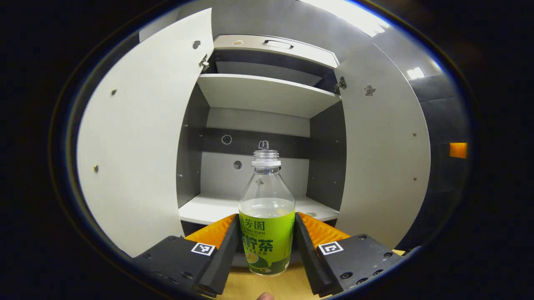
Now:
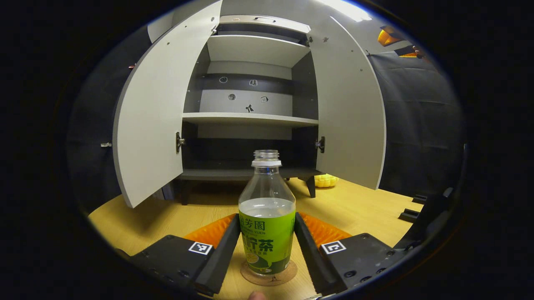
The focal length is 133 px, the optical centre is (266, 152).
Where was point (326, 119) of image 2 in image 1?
[348, 218]
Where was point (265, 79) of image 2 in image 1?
[278, 138]
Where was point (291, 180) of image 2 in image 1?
hidden
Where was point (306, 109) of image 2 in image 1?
[326, 186]
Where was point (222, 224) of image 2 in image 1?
on the gripper
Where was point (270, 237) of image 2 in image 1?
moved
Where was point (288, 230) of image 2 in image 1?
on the gripper
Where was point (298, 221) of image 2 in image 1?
on the gripper
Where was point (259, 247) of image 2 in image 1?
on the gripper
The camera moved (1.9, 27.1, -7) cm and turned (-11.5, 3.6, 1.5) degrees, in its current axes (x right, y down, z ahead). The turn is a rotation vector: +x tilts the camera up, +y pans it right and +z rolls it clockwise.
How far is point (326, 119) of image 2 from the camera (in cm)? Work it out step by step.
In image 1: (348, 218)
Lens distortion: too large to triangulate
Estimated depth ≈ 40.2 cm
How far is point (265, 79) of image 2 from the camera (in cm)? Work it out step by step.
In image 1: (278, 138)
Lens distortion: too large to triangulate
Estimated depth ≈ 64.6 cm
